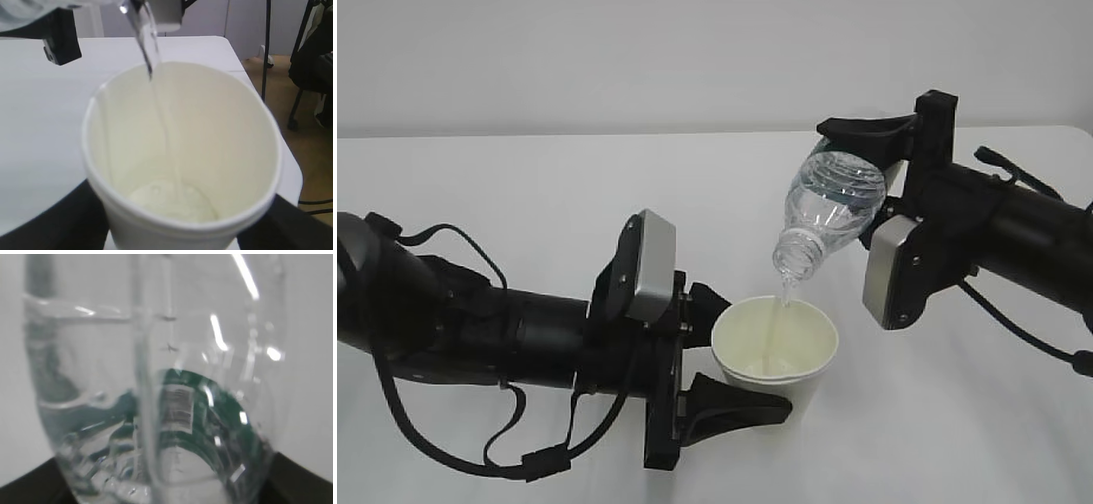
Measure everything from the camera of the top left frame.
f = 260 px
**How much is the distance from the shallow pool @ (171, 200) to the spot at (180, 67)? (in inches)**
2.9 inches

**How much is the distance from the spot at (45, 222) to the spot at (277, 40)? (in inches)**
71.4 inches

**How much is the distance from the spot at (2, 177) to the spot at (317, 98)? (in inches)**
66.1 inches

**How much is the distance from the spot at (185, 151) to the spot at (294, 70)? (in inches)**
43.5 inches

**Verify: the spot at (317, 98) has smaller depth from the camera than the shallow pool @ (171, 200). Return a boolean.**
False

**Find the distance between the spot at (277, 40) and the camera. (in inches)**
64.8 inches

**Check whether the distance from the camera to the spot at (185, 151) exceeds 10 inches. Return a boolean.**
False

